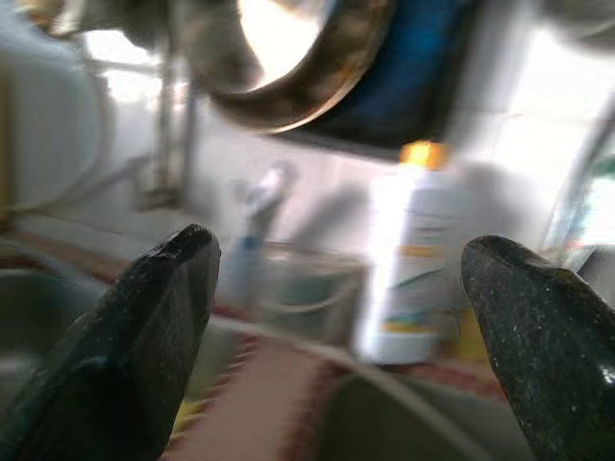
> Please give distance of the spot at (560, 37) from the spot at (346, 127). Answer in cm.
23.1 centimeters
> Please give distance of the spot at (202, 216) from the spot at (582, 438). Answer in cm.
50.8 centimeters
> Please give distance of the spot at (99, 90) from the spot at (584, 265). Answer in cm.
61.6 centimeters
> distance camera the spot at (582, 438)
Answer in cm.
6.0 centimeters
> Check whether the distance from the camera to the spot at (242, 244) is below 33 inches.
yes
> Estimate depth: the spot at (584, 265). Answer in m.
0.342 meters
